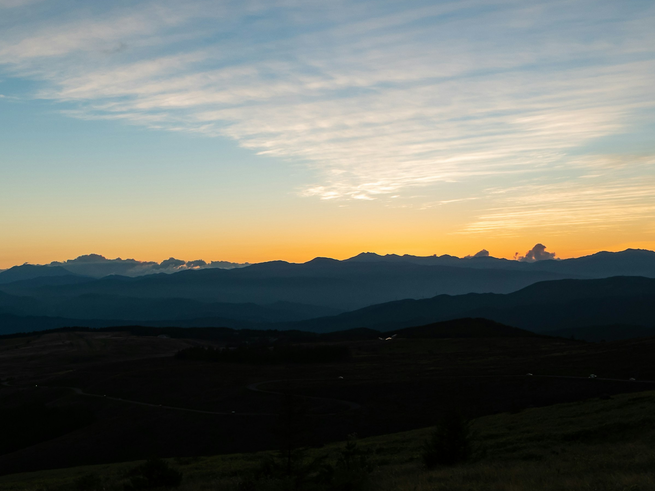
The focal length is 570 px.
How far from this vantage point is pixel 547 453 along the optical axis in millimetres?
26909

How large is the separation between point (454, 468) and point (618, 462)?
6.04 m

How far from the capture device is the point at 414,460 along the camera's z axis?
29.7 metres

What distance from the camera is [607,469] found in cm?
1854

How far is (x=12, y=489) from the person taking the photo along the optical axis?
31.9 m

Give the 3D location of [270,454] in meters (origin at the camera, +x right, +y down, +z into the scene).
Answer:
(-2.38, 8.72, 23.01)

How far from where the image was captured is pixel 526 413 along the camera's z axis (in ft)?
170

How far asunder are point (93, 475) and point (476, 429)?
65.8ft

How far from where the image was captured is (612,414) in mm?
38793

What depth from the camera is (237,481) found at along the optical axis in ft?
82.9

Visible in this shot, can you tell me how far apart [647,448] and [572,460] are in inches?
150

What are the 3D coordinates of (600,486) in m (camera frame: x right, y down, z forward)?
(6.55, 5.87, 14.09)

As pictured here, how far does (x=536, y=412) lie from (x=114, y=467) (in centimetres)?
3626

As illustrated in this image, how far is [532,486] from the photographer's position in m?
15.7

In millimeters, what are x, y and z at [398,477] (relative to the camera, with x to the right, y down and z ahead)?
(2742, 9235, 22353)

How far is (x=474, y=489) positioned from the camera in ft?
53.1
